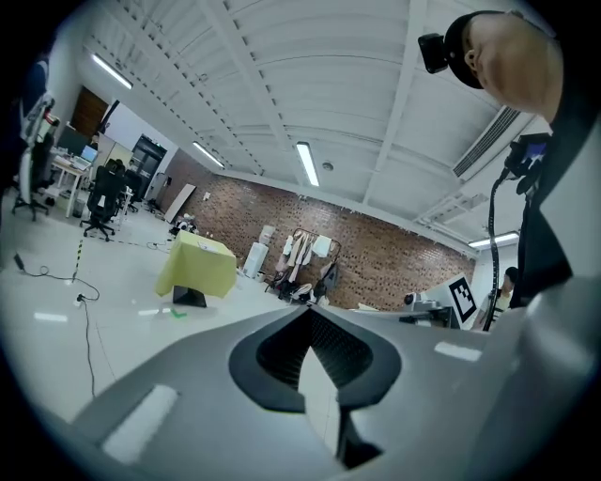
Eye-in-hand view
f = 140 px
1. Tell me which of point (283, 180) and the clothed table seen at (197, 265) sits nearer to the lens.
the clothed table seen at (197, 265)
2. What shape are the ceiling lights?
Long, thin rectangles
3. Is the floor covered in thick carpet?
No, it's smooth and shiny.
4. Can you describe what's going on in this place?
This is a fisheye view of a bright indoor workspace with a white beamed ceiling, a brick-patterned wall and a glossy pale floor. Desks and office chairs are on the left, a table draped in yellow cloth stands in the open area, and clothes hang on a rack by the far wall. A person wearing a head-mounted device leans in at the upper right, and dark gripper fingers show at the bottom.
